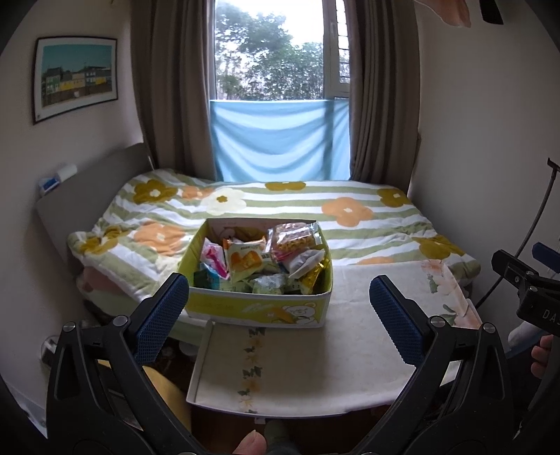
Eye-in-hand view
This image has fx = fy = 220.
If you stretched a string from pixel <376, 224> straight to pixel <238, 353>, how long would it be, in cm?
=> About 95.4 centimetres.
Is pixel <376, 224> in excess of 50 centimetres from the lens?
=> Yes.
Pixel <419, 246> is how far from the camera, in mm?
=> About 823 millimetres.
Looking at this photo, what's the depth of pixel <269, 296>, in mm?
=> About 350 millimetres.
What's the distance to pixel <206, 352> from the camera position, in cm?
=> About 36.2 centimetres.
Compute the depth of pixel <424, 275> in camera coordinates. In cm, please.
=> About 51.5 centimetres.
